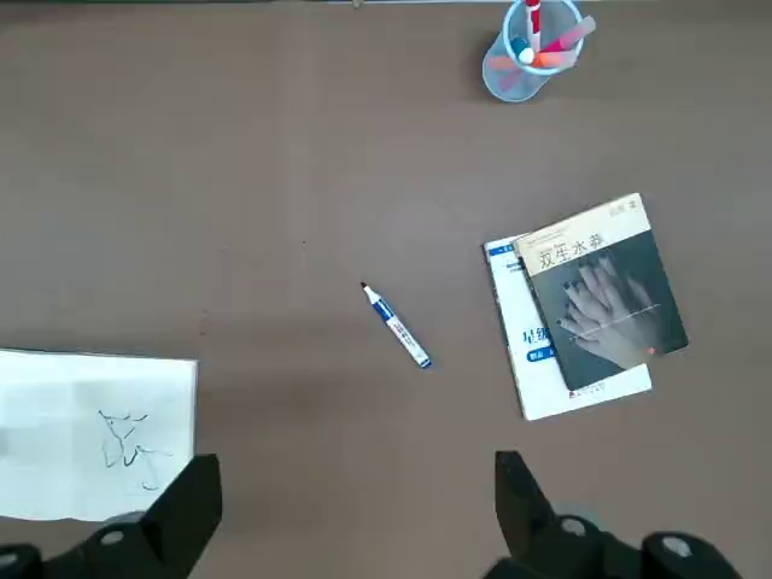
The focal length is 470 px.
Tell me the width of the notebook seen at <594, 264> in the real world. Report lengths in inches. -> 6.5 inches
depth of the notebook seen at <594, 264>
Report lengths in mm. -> 584 millimetres
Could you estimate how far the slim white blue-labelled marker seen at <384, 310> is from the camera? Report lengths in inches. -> 23.3 inches
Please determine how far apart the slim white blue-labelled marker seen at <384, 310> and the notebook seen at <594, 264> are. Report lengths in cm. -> 27.0 centimetres
